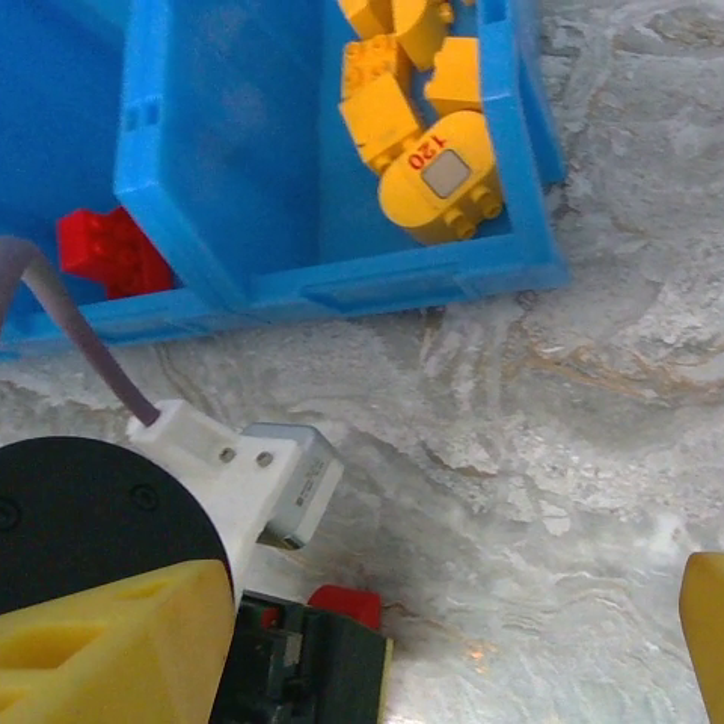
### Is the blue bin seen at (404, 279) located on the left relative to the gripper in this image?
Yes.

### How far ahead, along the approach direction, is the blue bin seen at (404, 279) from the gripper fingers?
About 6.7 in.

